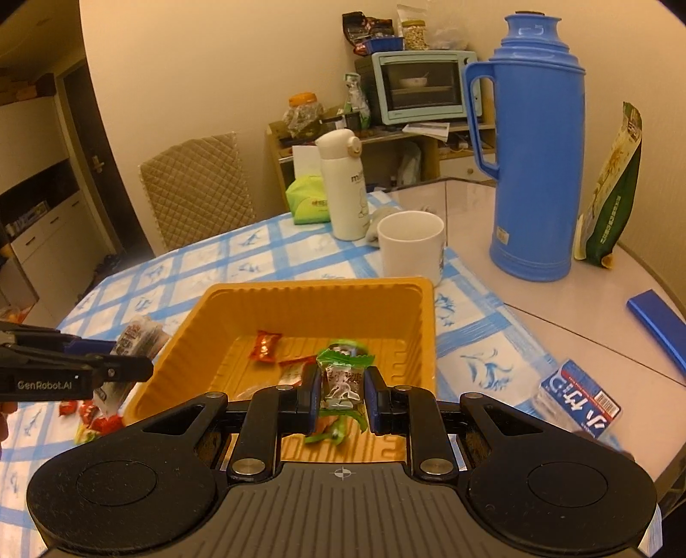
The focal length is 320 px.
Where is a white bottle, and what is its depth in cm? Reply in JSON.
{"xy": [345, 189], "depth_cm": 50.0}
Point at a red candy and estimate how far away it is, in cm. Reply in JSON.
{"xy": [266, 346], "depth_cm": 35.9}
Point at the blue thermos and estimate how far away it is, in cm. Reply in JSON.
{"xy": [538, 172], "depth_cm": 31.8}
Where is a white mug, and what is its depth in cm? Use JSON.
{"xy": [412, 247], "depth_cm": 36.2}
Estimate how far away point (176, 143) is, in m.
1.18
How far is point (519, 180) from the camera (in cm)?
34.1
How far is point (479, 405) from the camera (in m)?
0.08
